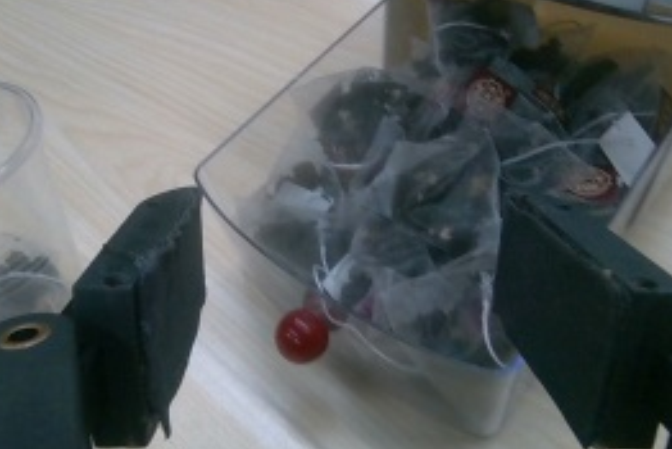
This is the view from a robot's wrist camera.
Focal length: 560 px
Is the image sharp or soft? Somewhat soft and grainy
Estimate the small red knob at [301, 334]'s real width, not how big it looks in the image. About 1.7 cm.
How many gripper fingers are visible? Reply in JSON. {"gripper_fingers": 2}
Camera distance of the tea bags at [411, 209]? About 18.3 cm.
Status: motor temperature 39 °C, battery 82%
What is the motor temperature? The motor temperature is 39 °C.
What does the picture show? Two dark gripper fingers are over a clear container of mesh tea bags on a light wood-grain surface, with a shiny red ball at the container's front and another clear container at the left.
